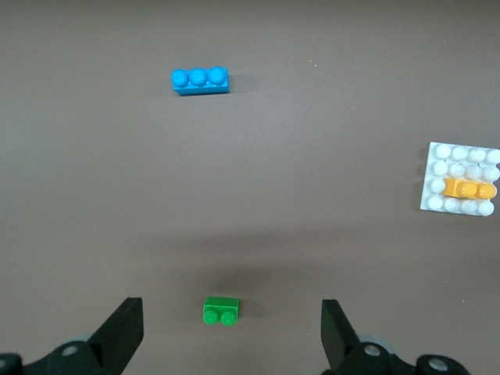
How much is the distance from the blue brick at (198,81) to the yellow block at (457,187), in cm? About 48.4 cm
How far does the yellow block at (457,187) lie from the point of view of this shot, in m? About 0.527 m
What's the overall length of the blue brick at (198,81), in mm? About 94 mm
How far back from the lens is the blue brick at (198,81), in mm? About 505 mm
